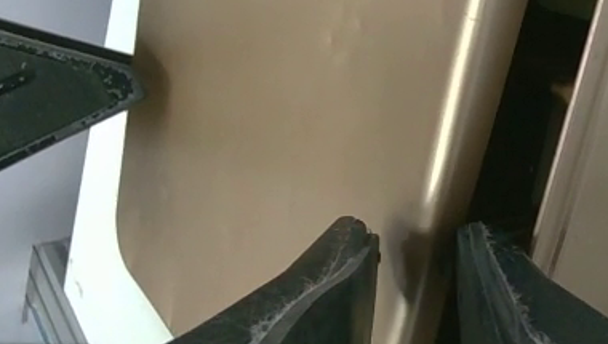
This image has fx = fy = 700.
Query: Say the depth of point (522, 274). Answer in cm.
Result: It's about 10.2 cm away.
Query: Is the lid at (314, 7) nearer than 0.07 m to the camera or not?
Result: no
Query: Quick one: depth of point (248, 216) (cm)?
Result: Around 19.7 cm.
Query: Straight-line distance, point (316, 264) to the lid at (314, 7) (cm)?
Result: Just about 7.6 cm.
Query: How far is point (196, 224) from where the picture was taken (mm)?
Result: About 227 mm from the camera.
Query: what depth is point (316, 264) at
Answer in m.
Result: About 0.113 m.
